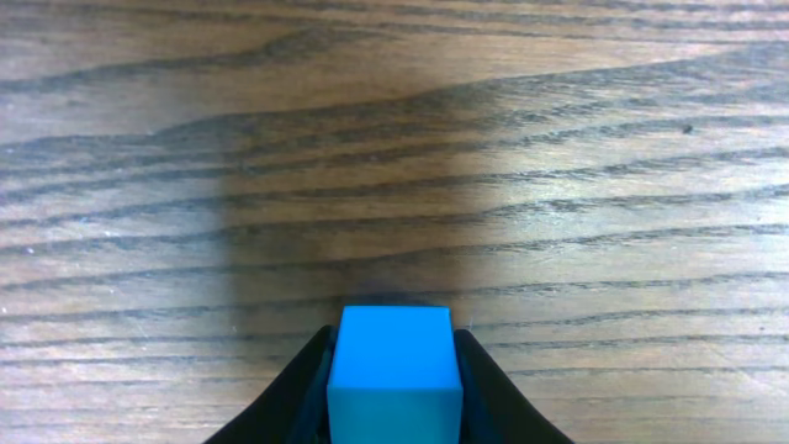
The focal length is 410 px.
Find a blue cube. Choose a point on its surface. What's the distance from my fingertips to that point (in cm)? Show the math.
Where the fingertips would meet: pixel (393, 350), depth ≈ 9.9 cm
Blue cube: pixel (396, 389), depth ≈ 7.4 cm
Ahead = object depth - fingertip depth = 7.4 - 9.9 = -2.5 cm
Right of the fingertips ≈ 0.0 cm
Down from the fingertips ≈ -0.1 cm
Distance = √(ahead² + right² + down²) = √((-2.5)² + 0.0² + (-0.1)²) = 2.5 cm
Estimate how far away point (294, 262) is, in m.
0.093
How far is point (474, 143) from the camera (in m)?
0.082
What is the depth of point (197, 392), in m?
0.110
